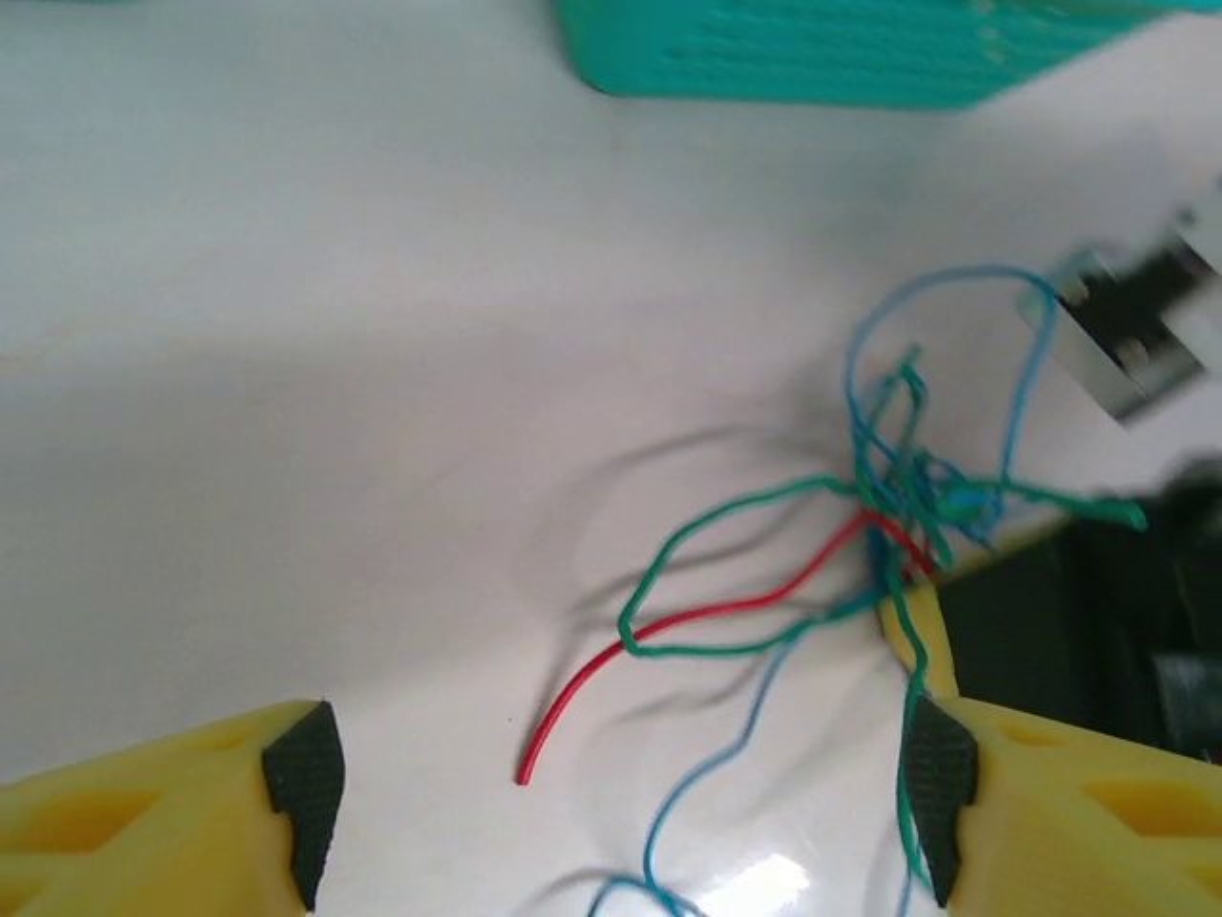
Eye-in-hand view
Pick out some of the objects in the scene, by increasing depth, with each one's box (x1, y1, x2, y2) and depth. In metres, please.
green wire: [617, 476, 857, 657], 0.244 m
teal plastic bin: [558, 0, 1222, 109], 0.248 m
green wire: [855, 346, 928, 512], 0.272 m

